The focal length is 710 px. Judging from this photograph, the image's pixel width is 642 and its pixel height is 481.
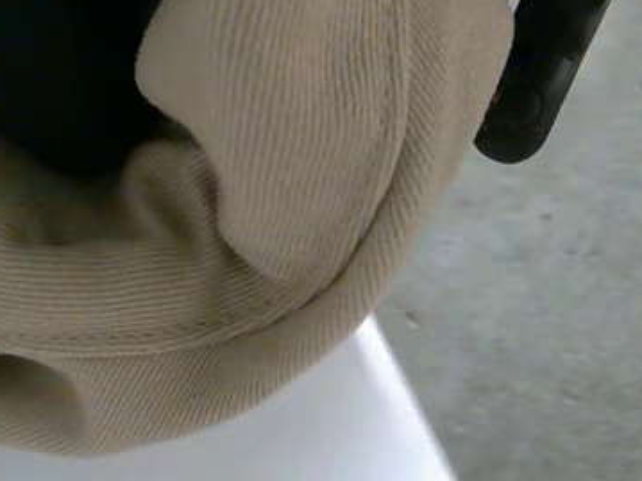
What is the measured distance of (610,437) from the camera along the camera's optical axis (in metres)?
0.66

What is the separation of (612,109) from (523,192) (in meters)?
0.09

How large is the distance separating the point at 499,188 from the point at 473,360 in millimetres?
150

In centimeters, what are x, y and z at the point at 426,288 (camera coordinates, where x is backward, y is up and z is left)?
(-56.7, -3.7, -8.2)

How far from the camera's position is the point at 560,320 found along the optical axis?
599 millimetres

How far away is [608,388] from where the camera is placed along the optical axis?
2.086 feet

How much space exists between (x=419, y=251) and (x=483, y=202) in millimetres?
61

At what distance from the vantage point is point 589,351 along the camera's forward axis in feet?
2.02

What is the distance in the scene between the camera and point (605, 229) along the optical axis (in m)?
0.57

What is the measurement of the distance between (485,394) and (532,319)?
77mm

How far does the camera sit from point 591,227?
57.0cm

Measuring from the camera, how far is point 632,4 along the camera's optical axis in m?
0.50

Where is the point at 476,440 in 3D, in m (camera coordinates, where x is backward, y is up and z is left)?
(-0.639, -0.171, -0.134)

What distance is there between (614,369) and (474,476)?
0.15 meters

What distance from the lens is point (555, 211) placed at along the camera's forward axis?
0.56m

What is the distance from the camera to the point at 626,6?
502mm

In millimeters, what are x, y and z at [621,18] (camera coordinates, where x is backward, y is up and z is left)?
(-505, 161, -218)
